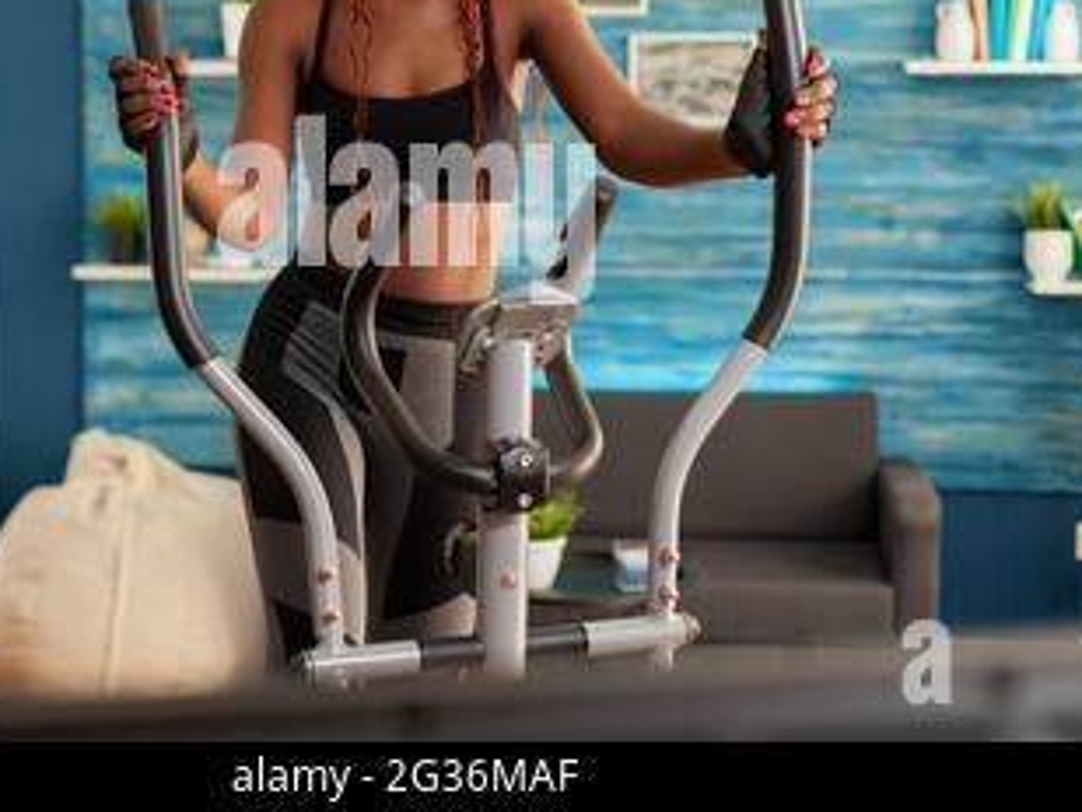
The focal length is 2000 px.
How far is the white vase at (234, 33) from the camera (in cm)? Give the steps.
Edges: (240, 0), (225, 57)
Actual size: about 14.3 cm
Size in the image = sqrt((240 - 225)^2 + (57 - 0)^2) = 59 px
Depth = focal length * actual size / size in the image = 2000 * 14.3 / 59 = 484.7 cm
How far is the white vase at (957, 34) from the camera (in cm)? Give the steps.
Edges: (955, 0), (954, 62)
Actual size: about 15.2 cm
Size in the image = sqrt((955 - 954)^2 + (62 - 0)^2) = 62 px
Depth = focal length * actual size / size in the image = 2000 * 15.2 / 62 = 490.3 cm
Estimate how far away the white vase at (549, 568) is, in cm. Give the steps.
Edges: (547, 538), (547, 591)
Actual size: about 10.1 cm
Size in the image = 591 - 538 = 53 px
Depth = focal length * actual size / size in the image = 2000 * 10.1 / 53 = 381.1 cm
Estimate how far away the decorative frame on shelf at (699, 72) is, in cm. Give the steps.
Edges: (626, 44), (757, 44)
Actual size: about 32.2 cm
Size in the image = 757 - 626 = 131 px
Depth = focal length * actual size / size in the image = 2000 * 32.2 / 131 = 491.6 cm
